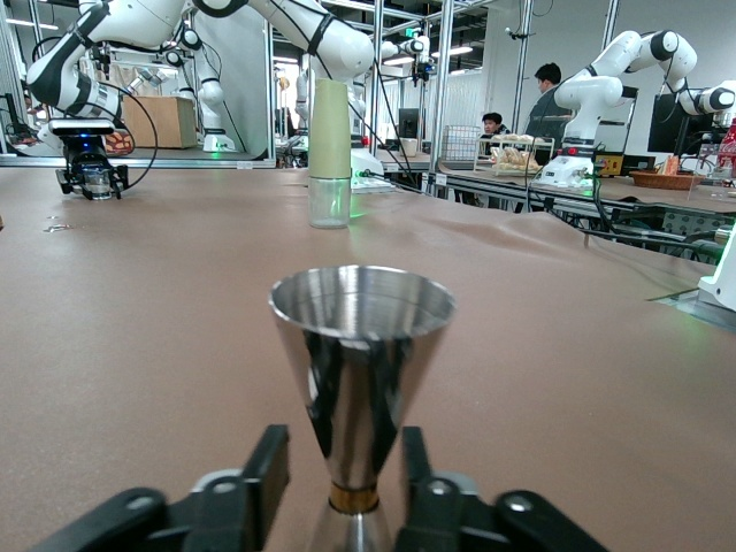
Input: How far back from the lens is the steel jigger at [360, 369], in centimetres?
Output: Roughly 10.4 cm
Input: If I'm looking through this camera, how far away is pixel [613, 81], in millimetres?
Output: Roughly 1424 mm
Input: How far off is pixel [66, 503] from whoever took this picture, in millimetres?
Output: Roughly 189 mm
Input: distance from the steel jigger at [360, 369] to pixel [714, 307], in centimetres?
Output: Roughly 50.1 cm
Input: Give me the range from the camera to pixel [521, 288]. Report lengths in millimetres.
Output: Roughly 493 mm
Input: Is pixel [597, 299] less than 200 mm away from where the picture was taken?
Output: No
